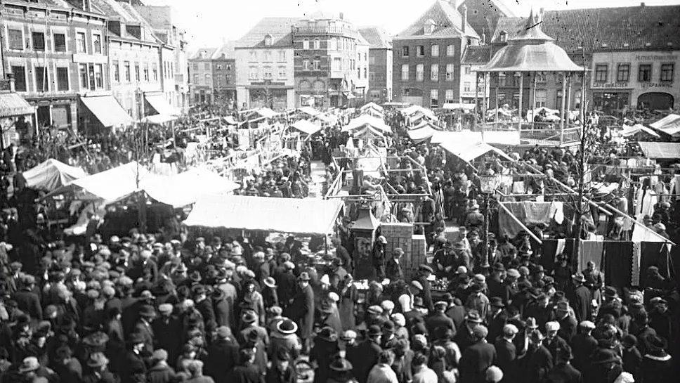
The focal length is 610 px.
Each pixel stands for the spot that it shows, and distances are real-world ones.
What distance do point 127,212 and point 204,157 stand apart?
11.7 metres

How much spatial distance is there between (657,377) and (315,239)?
8.62m

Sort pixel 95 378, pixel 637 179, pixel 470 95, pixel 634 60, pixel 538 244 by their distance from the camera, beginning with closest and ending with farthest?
pixel 95 378, pixel 538 244, pixel 637 179, pixel 634 60, pixel 470 95

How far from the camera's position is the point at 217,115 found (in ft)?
179

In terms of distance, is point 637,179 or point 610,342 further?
point 637,179

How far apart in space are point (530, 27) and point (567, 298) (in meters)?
21.4

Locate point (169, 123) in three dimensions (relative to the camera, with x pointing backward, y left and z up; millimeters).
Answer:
(-43094, 11944, 4777)

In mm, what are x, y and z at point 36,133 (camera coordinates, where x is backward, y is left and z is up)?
(-30688, 15169, 2876)

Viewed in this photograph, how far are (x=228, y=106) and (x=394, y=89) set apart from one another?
1795cm

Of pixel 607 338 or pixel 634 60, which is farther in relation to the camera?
pixel 634 60

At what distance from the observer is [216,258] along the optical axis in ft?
36.0

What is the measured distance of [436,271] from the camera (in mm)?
12445

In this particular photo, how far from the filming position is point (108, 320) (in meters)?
8.56

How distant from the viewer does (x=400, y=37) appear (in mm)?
62812

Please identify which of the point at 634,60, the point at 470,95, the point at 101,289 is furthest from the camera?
the point at 470,95

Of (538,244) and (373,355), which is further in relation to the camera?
(538,244)

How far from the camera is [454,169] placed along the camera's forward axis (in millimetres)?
24094

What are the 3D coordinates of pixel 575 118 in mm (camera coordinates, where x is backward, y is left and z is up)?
(-39062, -14978, 4643)

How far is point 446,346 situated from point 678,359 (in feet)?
10.1

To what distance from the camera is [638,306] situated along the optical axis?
28.9ft

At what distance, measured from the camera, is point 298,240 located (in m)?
14.5

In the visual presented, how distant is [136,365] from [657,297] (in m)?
7.56

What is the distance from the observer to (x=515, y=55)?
30.7m
